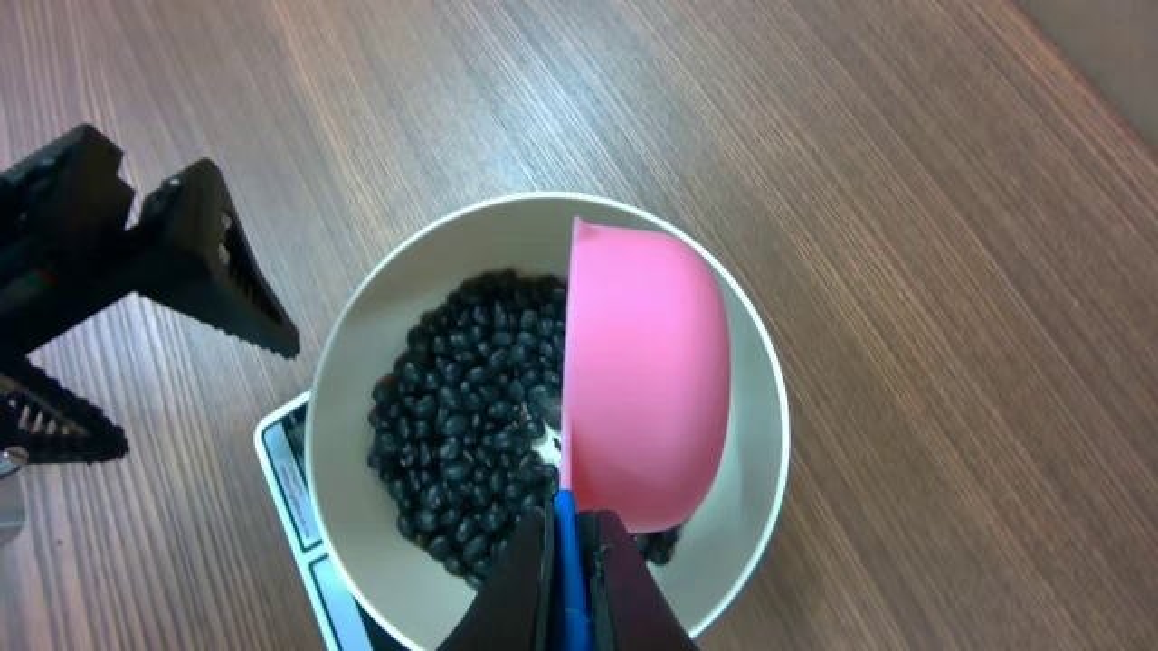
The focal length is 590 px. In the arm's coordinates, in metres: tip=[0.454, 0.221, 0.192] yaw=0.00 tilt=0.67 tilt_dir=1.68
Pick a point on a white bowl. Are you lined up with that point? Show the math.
White bowl: pixel (509, 232)
Spot straight below the gripper: (610, 488)
Gap right in the image ≈ -0.037 m
Gap up in the image ≈ 0.102 m
Image right, in the arm's axes = (cos(yaw), sin(yaw)) = (cos(0.00), sin(0.00)) = (1.000, 0.000)
Image up, in the arm's axes = (-sin(yaw), cos(yaw)) = (0.000, 1.000)
Move = gap right * image right + gap up * image up = -0.037 * (1.000, 0.000) + 0.102 * (0.000, 1.000) = (-0.037, 0.102) m
Target = tip + move = (0.454, 0.221) + (-0.037, 0.102) = (0.417, 0.323) m
Length of the move = sqrt((-0.037)^2 + 0.102^2) = 0.109 m
Lined up (within 0.02 m)? 0.109 >= 0.02, so no
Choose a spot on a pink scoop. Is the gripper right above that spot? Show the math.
Pink scoop: pixel (645, 360)
Spot straight below the gripper: (610, 488)
Gap right in the image ≈ 0.013 m
Gap up in the image ≈ 0.032 m
Image right, in the arm's axes = (cos(yaw), sin(yaw)) = (cos(0.00), sin(0.00)) = (1.000, 0.000)
Image up, in the arm's axes = (-sin(yaw), cos(yaw)) = (0.000, 1.000)
Move = gap right * image right + gap up * image up = 0.013 * (1.000, 0.000) + 0.032 * (0.000, 1.000) = (0.013, 0.032) m
Target = tip + move = (0.454, 0.221) + (0.013, 0.032) = (0.467, 0.253) m
Length of the move = sqrt(0.013^2 + 0.032^2) = 0.035 m
Lined up (within 0.02 m)? 0.035 >= 0.02, so no
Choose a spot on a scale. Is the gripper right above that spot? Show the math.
Scale: pixel (283, 478)
Spot straight below the gripper: (610, 488)
Gap right in the image ≈ -0.166 m
Gap up in the image ≈ 0.004 m
Image right, in the arm's axes = (cos(yaw), sin(yaw)) = (cos(0.00), sin(0.00)) = (1.000, 0.000)
Image up, in the arm's axes = (-sin(yaw), cos(yaw)) = (0.000, 1.000)
Move = gap right * image right + gap up * image up = -0.166 * (1.000, 0.000) + 0.004 * (0.000, 1.000) = (-0.166, 0.004) m
Target = tip + move = (0.454, 0.221) + (-0.166, 0.004) = (0.288, 0.225) m
Length of the move = sqrt((-0.166)^2 + 0.004^2) = 0.166 m
Lined up (within 0.02 m)? 0.166 >= 0.02, so no
